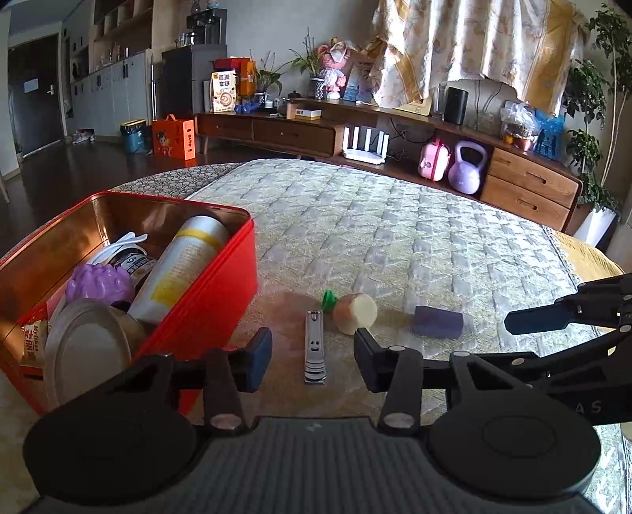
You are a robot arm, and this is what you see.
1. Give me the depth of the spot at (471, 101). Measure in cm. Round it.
134 cm
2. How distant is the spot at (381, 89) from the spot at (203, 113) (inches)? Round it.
50 in
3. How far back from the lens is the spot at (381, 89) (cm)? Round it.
145 cm
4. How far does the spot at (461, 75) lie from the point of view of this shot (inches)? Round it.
47 in
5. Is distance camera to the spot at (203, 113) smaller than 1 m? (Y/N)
N
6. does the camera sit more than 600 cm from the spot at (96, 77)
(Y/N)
N
